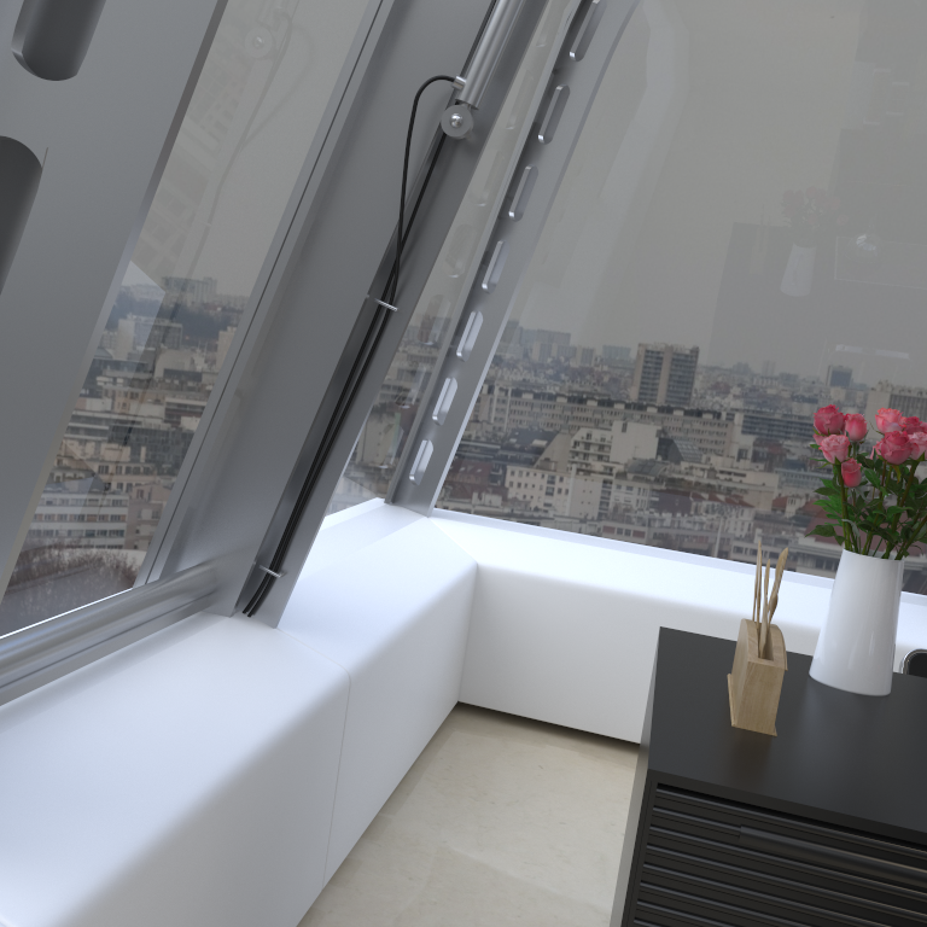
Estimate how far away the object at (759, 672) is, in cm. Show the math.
Edges: (771, 623), (753, 731)
Actual span ≈ 21.0 cm
Span in pixels = √((771 - 753)² + (731 - 623)²) = 109 px
Focal length ≈ 1070 px
Distance = focal length × actual span / span in pixels = 1070 × 21.0 / 109 = 206.1 cm
